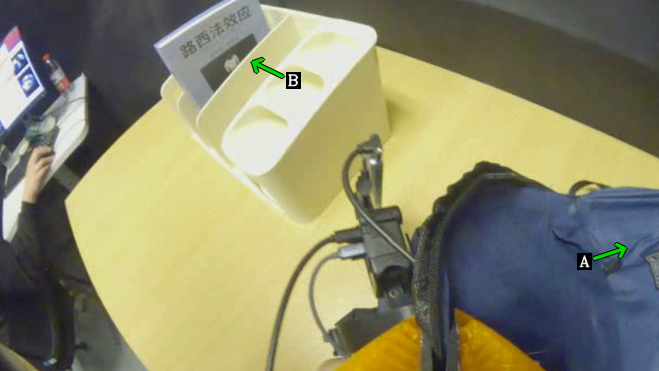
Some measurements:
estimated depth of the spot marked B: 18.9 in
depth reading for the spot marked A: 11.3 in
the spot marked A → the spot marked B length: 21.7 in
